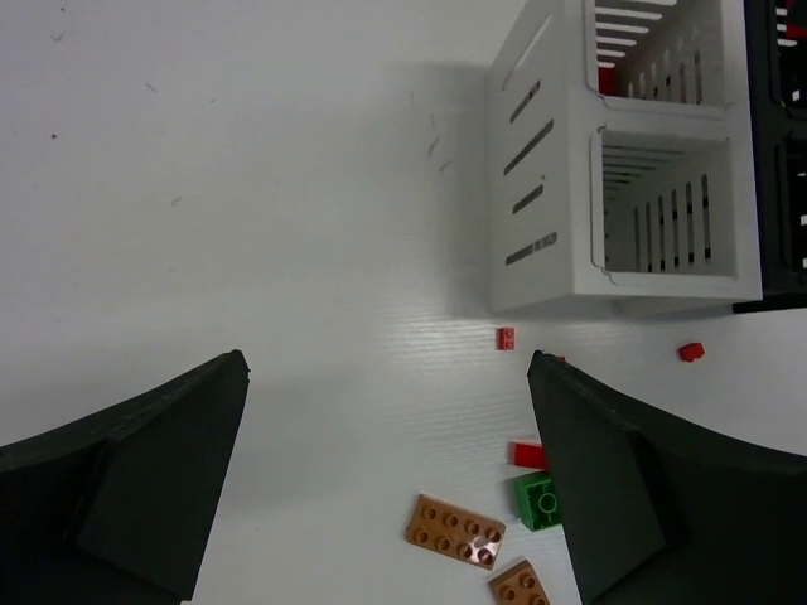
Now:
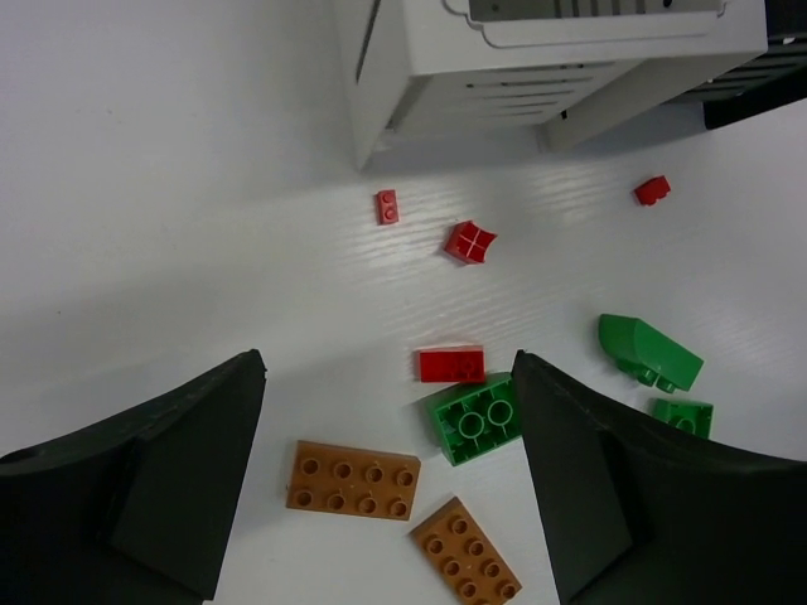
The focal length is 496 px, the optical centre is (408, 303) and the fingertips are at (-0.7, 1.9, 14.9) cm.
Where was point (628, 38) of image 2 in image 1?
[684, 286]
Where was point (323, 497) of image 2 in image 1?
[436, 538]
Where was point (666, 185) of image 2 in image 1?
[701, 350]
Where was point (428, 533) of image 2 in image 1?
[504, 584]
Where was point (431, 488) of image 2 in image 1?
[511, 548]
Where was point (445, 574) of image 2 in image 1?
out of view
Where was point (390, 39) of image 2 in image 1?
[553, 265]
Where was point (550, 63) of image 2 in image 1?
[641, 295]
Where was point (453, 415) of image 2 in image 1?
[535, 493]
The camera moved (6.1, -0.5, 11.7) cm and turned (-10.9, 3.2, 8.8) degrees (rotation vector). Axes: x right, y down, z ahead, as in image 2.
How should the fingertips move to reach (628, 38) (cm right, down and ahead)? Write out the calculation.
Same point in image 1: (684, 286)
Lens distortion: small
With the camera's turn undone = (684, 286) rotated by (10.9, -3.2, -8.8) degrees = (644, 151)
Shift in y = 151 − 38 = 113 px
Pixels from centre = 151 − 303 = -152 px
Depth = (focal length × move down − pixels from centre × move ahead) ÷ shift = (496 × (-0.5) − (-152) × 11.7) ÷ 113 = (-248 − (-1778.4)) ÷ 113 = 1530.4 ÷ 113 = 13.5 cm
Right of the camera = (x − centre x) × depth ÷ focal length = (628 − 408) × 13.5 ÷ 496 = 6.0 cm
Down from the camera = (y − centre y) × depth ÷ focal length = (38 − 303) × 13.5 ÷ 496 = -7.2 cm
Offset = (right, down, depth) − fingertips = (6.0, -7.2, 13.5) − (-0.7, 1.9, 14.9) = (6.7, -9.1, -1.4) cm
Between the fingers? no
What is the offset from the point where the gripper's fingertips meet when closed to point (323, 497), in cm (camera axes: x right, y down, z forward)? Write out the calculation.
Same point in image 1: (436, 538)
Lens distortion: small
With the camera's turn undone = (436, 538) rotated by (10.9, -3.2, -8.8) degrees = (434, 426)
Shift in x = 434 − 323 = 111 px
Pixels from centre = 434 − 408 = 26 px
Depth = (focal length × move right − pixels from centre × move ahead) ÷ shift = (496 × 6.1 − 26 × 11.7) ÷ 111 = (3025.6 − 304.2) ÷ 111 = 2721.4 ÷ 111 = 24.5 cm
Right of the camera = (x − centre x) × depth ÷ focal length = (323 − 408) × 24.5 ÷ 496 = -4.2 cm
Down from the camera = (y − centre y) × depth ÷ focal length = (497 − 303) × 24.5 ÷ 496 = 9.6 cm
Offset = (right, down, depth) − fingertips = (-4.2, 9.6, 24.5) − (-0.7, 1.9, 14.9) = (-3.5, 7.7, 9.6) cm
Between the fingers? no
